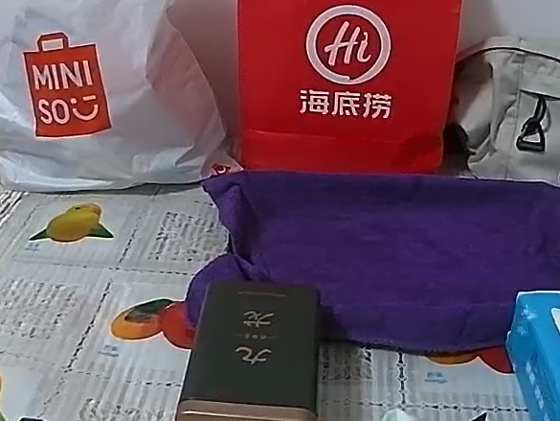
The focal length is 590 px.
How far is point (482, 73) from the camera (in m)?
0.629
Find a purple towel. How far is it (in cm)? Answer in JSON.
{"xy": [407, 252], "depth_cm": 54.1}
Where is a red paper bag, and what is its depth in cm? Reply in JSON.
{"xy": [346, 50], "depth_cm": 57.3}
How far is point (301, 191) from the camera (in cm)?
58.4
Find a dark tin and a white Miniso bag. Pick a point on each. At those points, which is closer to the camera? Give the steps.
Dark tin: at (252, 360), depth ≈ 34.6 cm
White Miniso bag: at (88, 69), depth ≈ 49.6 cm
Depths: 34.6 < 49.6
Closer: dark tin
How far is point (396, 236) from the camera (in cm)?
56.4
